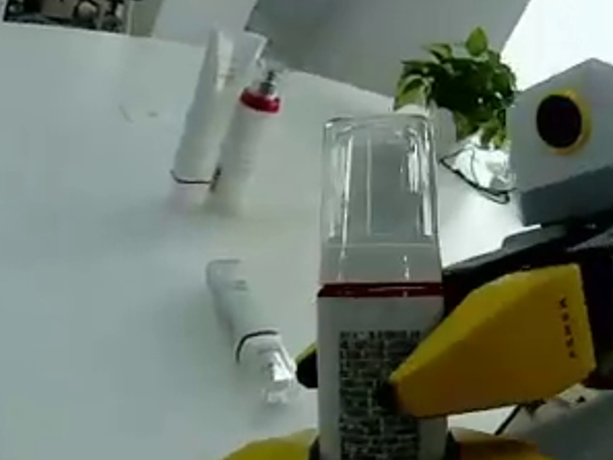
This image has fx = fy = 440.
**Question:** More than 80 cm between the camera and the point at (228,248)? Return JSON.
**Answer:** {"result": false}

**Question:** More than 16 cm between the camera and the point at (79,285)? Return JSON.
**Answer:** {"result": true}

**Question:** More than 13 cm between the camera and the table at pixel (27,227)? Return JSON.
**Answer:** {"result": true}

**Question:** More than 50 cm between the camera and the small tube at pixel (250,326)? Return JSON.
**Answer:** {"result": false}

**Question:** More than 45 cm between the camera and the point at (31,269)? Return JSON.
**Answer:** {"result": false}

**Question:** More than 50 cm between the camera and the point at (83,366)? Return JSON.
**Answer:** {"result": false}

